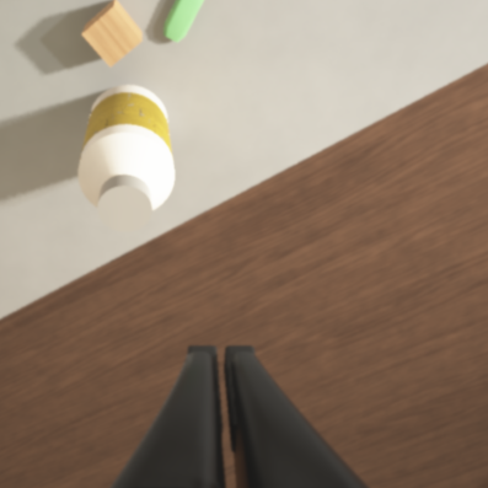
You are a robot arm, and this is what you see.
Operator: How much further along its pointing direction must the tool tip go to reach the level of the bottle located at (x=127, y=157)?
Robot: 162 mm
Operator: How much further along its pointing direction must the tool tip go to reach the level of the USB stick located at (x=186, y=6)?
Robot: 249 mm
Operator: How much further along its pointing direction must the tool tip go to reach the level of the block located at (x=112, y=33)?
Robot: 228 mm
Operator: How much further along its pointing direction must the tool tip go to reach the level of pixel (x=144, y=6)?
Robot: 255 mm
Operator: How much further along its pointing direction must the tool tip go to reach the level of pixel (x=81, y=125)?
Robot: 258 mm
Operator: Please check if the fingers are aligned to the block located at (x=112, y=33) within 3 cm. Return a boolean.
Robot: false
